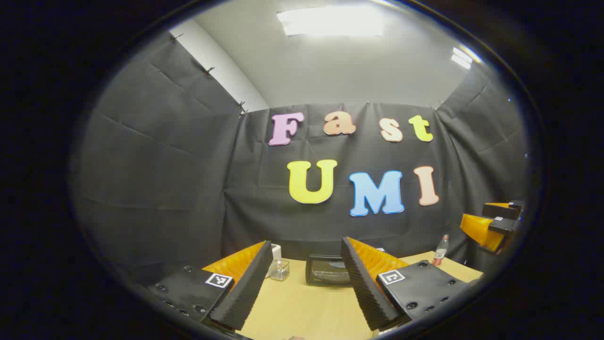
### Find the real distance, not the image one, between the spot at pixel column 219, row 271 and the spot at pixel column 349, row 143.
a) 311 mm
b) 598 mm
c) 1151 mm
c

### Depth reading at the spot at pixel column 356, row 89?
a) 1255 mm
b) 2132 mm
b

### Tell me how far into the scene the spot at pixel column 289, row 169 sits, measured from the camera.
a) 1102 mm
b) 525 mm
a

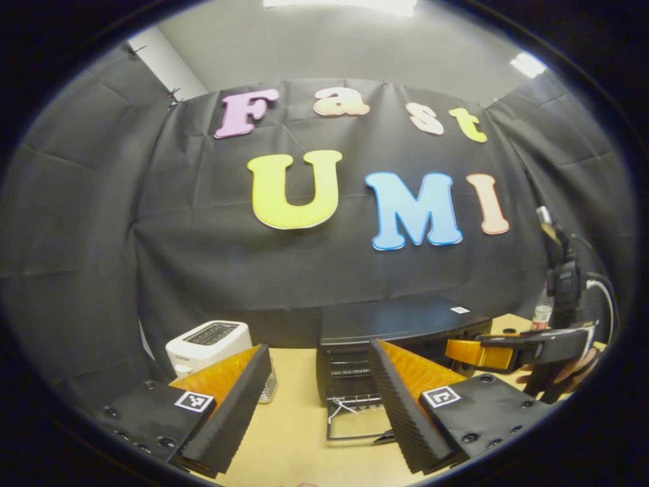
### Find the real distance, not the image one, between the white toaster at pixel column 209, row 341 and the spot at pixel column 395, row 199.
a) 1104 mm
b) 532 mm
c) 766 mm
c

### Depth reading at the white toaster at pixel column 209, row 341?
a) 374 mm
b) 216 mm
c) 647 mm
a

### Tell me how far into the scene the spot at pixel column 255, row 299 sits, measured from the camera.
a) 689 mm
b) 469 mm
a

